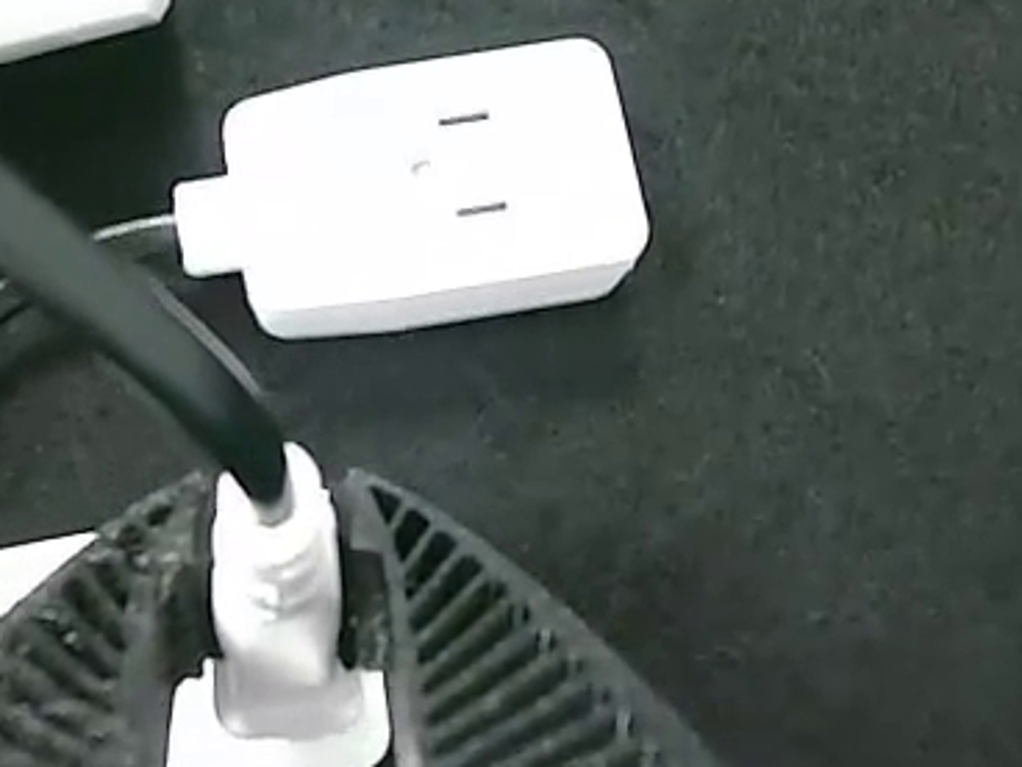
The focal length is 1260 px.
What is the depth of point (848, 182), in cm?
17.3
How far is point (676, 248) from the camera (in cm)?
16.9
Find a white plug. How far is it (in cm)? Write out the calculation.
Pixel: (459, 187)
Endpoints: (178, 233), (631, 161)
Apparent size = √((631 - 178)² + (233 - 161)²) = 459 px
Real size ≈ 5.6 cm
Depth = focal length · real size / apparent size = 1260 · 5.6 / 459 = 15.4 cm
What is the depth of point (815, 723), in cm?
15.4
